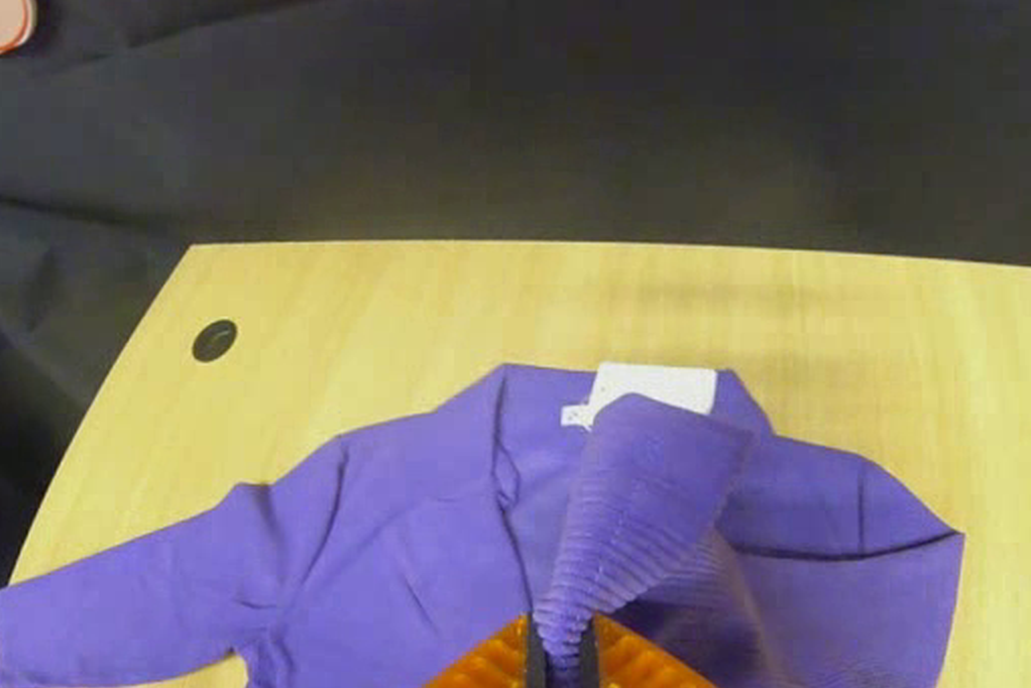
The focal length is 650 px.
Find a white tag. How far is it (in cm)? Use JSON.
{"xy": [691, 390], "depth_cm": 45.2}
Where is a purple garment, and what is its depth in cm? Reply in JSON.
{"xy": [467, 517], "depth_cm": 42.4}
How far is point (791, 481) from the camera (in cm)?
39.0
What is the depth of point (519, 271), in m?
0.585
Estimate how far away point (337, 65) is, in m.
0.384
